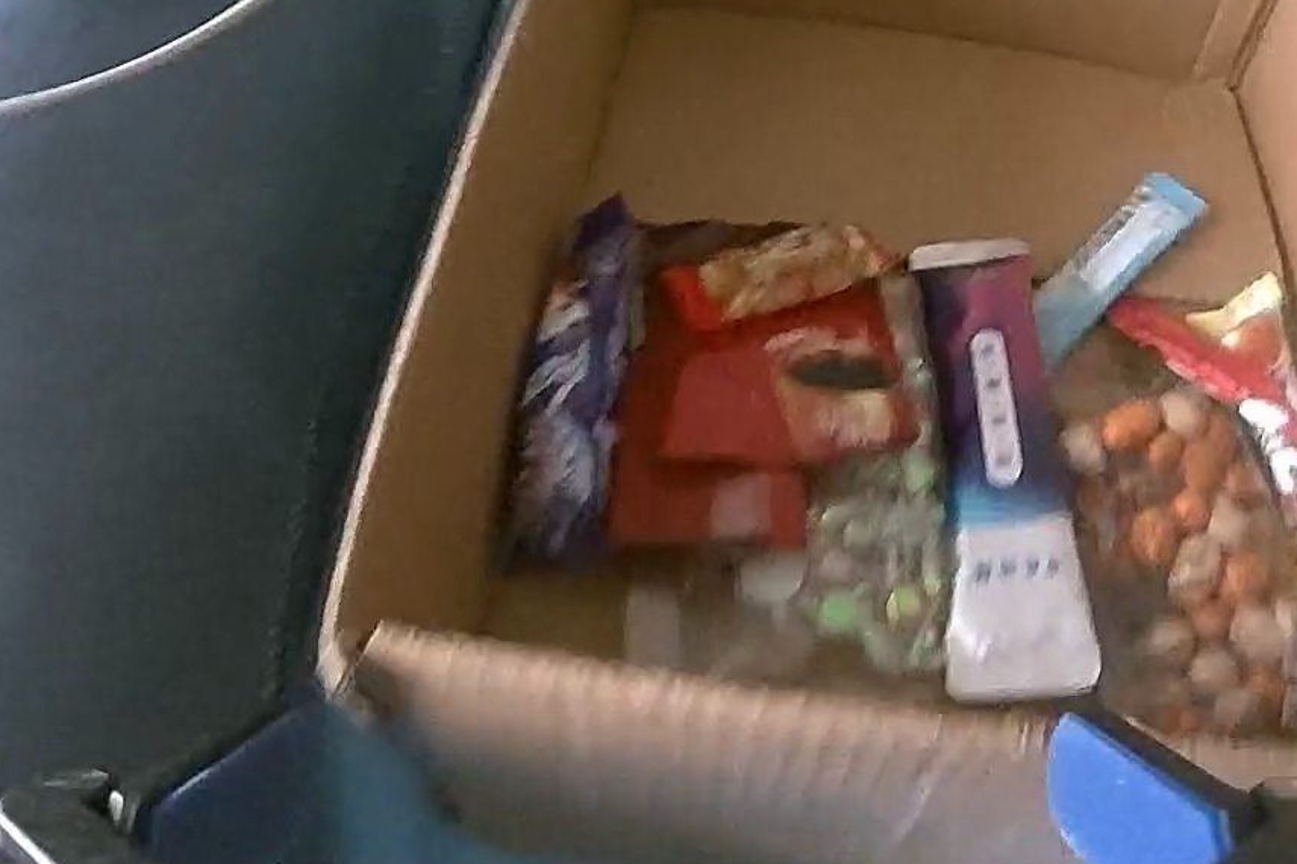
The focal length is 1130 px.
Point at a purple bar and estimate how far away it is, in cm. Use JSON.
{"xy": [576, 382], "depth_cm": 32.9}
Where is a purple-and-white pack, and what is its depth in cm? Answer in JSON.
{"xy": [999, 473], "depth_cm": 31.2}
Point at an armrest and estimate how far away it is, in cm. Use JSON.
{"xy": [38, 279], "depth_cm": 24.0}
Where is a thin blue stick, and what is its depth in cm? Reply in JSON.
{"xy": [1114, 264], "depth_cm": 38.2}
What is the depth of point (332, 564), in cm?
34.3
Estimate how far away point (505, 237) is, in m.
0.307
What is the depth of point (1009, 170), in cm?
41.4
